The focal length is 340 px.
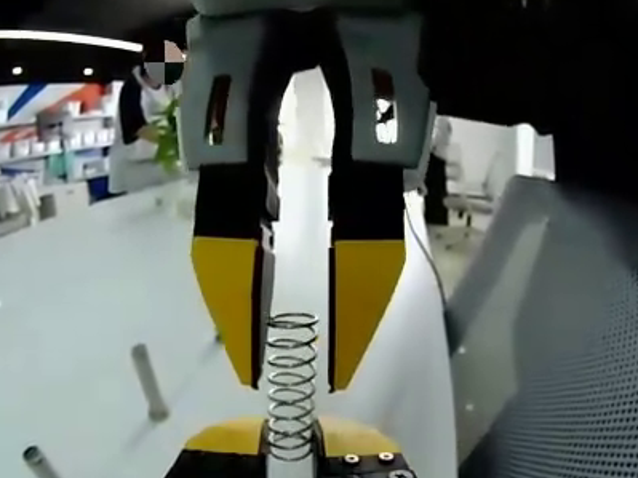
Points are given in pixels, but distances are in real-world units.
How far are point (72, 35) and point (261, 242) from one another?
14.730 ft

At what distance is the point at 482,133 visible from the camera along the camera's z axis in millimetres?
3514

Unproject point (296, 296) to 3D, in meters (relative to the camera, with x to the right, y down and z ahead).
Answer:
(-0.026, 0.066, 0.383)

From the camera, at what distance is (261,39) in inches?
4.09

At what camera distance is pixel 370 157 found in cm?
9.8

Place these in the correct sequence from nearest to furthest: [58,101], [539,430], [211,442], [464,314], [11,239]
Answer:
[211,442] → [539,430] → [464,314] → [11,239] → [58,101]

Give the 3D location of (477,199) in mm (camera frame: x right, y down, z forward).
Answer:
(1828, -478, 3593)

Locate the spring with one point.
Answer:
[291, 384]

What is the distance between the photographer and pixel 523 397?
0.174 m

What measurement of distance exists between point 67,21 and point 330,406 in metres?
4.402

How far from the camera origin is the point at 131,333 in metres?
0.296

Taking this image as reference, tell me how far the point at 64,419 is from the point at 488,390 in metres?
0.321

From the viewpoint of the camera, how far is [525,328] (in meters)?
0.210

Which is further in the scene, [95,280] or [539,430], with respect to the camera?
[95,280]

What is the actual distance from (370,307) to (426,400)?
6.77 inches

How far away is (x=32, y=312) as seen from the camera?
1.040 feet

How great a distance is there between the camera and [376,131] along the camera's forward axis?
0.324 ft

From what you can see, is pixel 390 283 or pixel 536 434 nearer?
pixel 390 283
